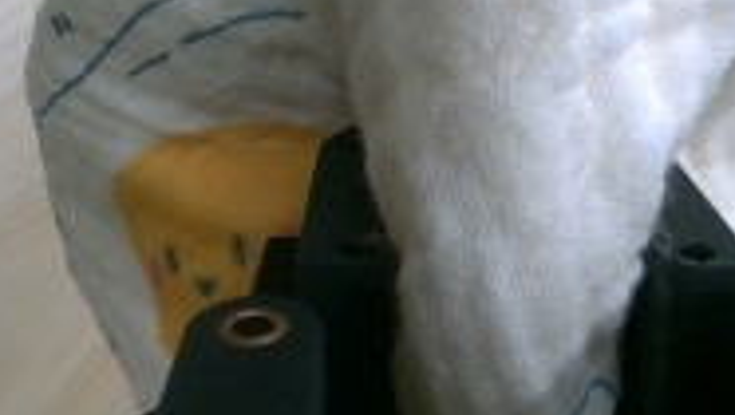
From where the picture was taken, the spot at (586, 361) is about seventy-eight millimetres away.
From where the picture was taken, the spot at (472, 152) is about seventy-four millimetres away.
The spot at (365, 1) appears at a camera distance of eighty millimetres.
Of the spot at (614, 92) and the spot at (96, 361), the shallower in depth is the spot at (614, 92).
